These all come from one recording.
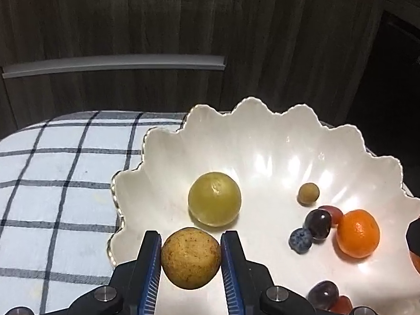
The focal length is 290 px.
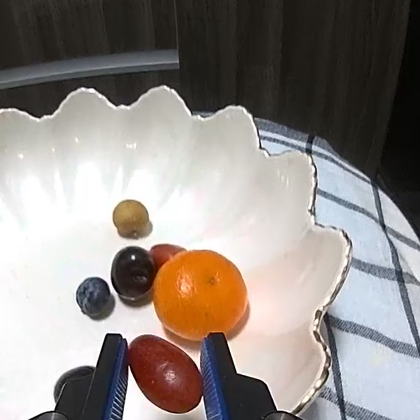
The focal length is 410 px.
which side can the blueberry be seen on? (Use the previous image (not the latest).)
right
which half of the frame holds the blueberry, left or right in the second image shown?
left
